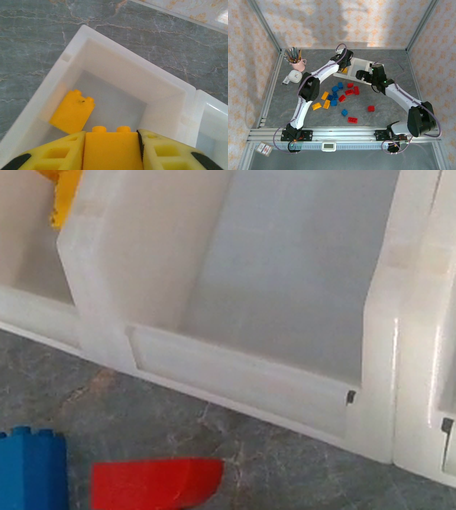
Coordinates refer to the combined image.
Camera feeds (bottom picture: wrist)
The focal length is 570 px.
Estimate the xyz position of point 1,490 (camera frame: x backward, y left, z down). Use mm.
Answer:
(-259, 105, 69)

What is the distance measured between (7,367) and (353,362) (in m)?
0.19

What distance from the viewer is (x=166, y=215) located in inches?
9.32

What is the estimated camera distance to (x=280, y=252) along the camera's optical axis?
0.850 ft

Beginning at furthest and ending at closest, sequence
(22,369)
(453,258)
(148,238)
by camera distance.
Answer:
(22,369), (148,238), (453,258)

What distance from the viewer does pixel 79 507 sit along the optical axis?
277 mm

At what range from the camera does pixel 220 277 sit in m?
0.27

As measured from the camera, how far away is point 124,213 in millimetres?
215

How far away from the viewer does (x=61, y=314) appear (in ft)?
0.82

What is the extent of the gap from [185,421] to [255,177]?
12.1 centimetres

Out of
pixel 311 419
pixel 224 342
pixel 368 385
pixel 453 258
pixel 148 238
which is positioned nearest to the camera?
pixel 453 258

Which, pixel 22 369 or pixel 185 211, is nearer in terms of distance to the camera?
pixel 185 211

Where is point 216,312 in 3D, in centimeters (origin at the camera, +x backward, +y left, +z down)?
(-26.6, 0.6, -1.4)

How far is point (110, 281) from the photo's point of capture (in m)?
0.22

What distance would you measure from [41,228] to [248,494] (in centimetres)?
19.5

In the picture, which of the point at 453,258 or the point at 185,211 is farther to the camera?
the point at 185,211

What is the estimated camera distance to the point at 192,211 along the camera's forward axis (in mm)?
254

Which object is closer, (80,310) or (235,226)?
(80,310)

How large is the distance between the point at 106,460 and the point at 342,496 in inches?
4.46

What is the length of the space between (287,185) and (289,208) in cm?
1.2

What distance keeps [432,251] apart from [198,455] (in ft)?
0.48

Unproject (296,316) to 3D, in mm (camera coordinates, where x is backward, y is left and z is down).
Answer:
(-250, -29, -11)

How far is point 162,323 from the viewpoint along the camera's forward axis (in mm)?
255
